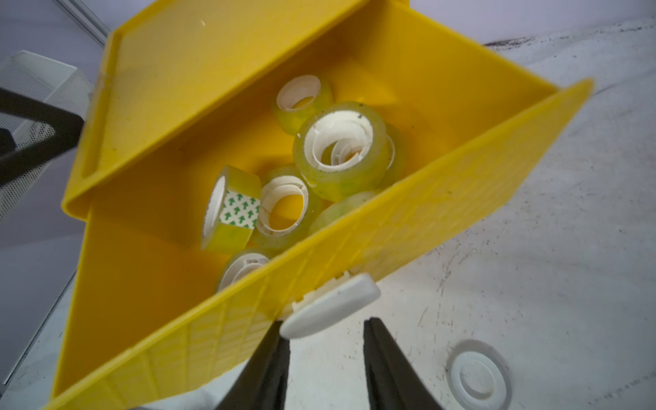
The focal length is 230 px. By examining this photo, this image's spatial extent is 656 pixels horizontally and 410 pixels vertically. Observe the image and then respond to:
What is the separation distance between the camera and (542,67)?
310mm

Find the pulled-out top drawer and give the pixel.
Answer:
(391, 230)

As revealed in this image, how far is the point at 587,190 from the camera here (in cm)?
23.5

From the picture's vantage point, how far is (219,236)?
131mm

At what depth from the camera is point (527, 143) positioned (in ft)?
0.23

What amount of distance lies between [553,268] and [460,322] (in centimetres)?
9.9

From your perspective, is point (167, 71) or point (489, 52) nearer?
point (489, 52)

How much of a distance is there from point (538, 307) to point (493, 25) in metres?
0.36

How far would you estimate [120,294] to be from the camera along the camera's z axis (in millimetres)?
106

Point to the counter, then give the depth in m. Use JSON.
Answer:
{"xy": [568, 248], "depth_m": 0.219}

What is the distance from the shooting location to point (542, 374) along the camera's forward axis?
0.620 feet

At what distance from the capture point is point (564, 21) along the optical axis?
313mm

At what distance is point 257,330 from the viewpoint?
0.294ft

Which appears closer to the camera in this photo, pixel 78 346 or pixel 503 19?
pixel 78 346

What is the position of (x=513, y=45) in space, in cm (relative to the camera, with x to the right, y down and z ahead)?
(28.2, -21.4, 34.1)

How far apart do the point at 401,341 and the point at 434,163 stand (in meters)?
0.22

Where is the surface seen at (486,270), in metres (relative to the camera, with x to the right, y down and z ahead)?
(0.165, 0.066, 0.233)

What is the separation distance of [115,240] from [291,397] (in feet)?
0.73

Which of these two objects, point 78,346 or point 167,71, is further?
point 167,71
